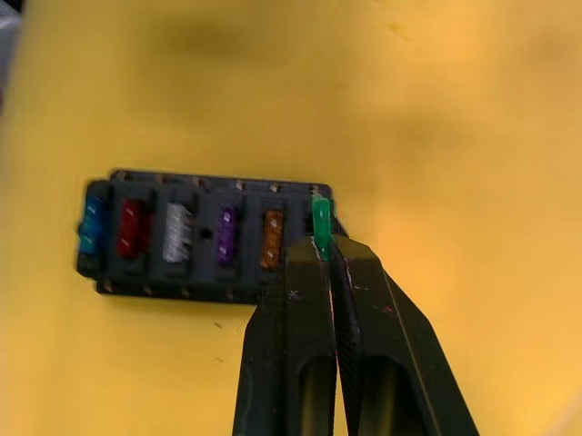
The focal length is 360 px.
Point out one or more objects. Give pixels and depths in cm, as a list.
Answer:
- green fuse (320,219): 9.3 cm

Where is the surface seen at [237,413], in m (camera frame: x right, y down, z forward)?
(-0.008, 0.030, 0.054)

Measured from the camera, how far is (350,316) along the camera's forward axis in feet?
0.21

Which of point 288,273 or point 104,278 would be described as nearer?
point 288,273

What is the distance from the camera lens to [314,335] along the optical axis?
0.06 meters

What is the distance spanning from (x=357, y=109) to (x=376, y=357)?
13.0cm

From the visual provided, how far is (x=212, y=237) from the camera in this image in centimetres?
13.4

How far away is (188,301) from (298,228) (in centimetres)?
5.0

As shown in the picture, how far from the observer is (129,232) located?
129 millimetres

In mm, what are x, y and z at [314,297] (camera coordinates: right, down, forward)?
(4, 15, 68)

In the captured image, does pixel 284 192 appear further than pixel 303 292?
Yes

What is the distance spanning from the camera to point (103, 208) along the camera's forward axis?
131mm

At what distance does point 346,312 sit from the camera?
0.222 feet

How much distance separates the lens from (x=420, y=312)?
2.67 inches

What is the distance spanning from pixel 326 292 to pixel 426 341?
0.065ft

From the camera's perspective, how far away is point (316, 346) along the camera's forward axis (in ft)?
0.19

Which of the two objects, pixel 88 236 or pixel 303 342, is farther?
pixel 88 236
